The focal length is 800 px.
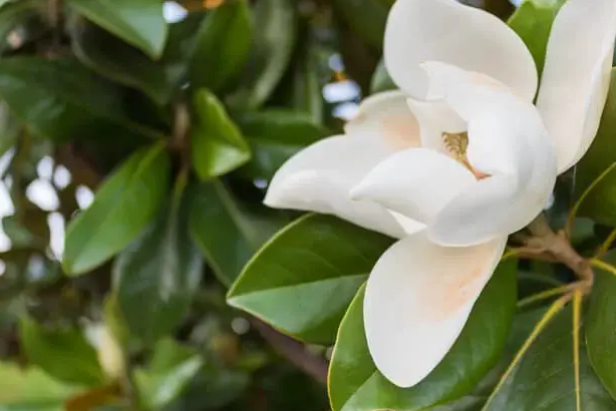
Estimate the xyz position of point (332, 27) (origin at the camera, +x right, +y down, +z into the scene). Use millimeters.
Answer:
(28, -205, 917)

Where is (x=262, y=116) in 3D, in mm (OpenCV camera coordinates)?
(-37, -72, 651)

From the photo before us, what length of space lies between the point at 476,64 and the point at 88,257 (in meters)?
0.31

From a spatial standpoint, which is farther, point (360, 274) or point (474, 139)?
point (360, 274)

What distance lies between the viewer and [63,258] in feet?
1.91

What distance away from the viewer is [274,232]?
0.64 meters

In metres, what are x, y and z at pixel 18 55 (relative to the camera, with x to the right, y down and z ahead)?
(-0.24, -0.13, 0.68)

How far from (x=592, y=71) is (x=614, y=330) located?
130 mm

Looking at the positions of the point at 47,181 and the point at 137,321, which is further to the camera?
the point at 47,181

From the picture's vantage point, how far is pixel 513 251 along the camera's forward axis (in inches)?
17.7

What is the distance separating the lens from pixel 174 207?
0.69 m

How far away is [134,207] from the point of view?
0.62 meters

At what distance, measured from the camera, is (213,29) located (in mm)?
668

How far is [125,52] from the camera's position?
0.67m

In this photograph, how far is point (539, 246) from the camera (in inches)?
18.3

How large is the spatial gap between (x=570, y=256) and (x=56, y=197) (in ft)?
2.28

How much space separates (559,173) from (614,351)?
0.30 feet

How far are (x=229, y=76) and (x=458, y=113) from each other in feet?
1.04

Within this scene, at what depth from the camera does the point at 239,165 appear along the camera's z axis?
65 cm

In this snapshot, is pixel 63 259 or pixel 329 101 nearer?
pixel 63 259

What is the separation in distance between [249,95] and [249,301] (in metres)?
0.30

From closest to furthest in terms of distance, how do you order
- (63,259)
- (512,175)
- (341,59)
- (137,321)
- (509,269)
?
(512,175) → (509,269) → (63,259) → (137,321) → (341,59)

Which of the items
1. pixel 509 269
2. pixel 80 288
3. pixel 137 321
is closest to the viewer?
pixel 509 269
